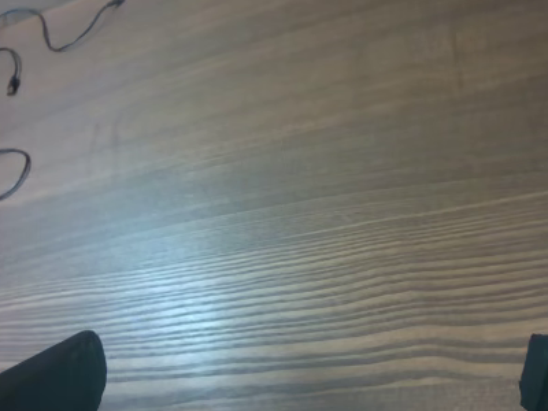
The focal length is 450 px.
Find the distance between pixel x=404, y=396 and the camera. Answer: around 35.9 cm
Need to know the nearer one: pixel x=40, y=396 or pixel x=406, y=288. Answer: pixel x=40, y=396
Do you think pixel x=2, y=18 or pixel x=43, y=399 is closer to the camera? Answer: pixel x=43, y=399
Looking at this photo, what's the depth of pixel x=281, y=403? Answer: around 40.0 cm
How much distance separates the camera from pixel x=313, y=271? Answer: around 43.1 cm
Estimate the distance that separates pixel x=43, y=399 and pixel x=313, y=271. Answer: around 36.2 cm
